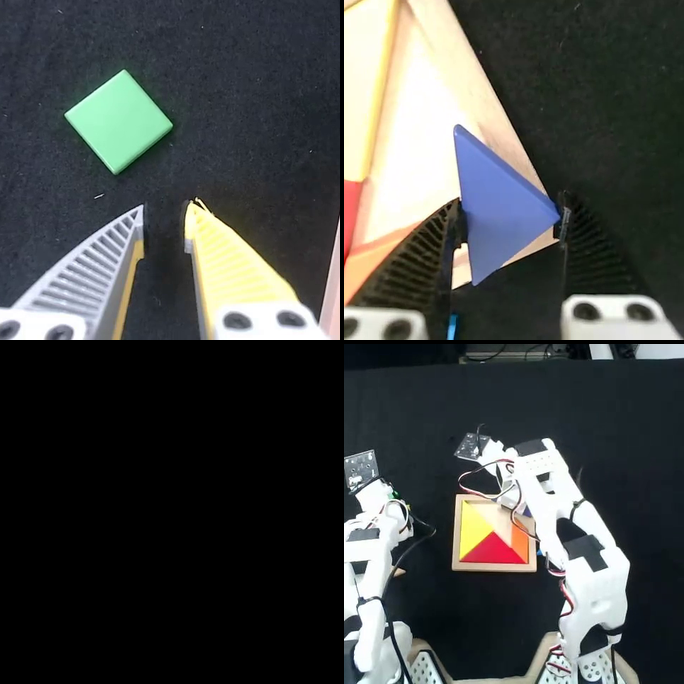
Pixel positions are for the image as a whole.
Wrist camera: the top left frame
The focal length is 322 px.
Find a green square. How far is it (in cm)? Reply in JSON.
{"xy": [118, 120], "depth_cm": 13.9}
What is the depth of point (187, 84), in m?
0.153
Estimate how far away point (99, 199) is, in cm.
14.2
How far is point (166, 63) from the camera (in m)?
0.153
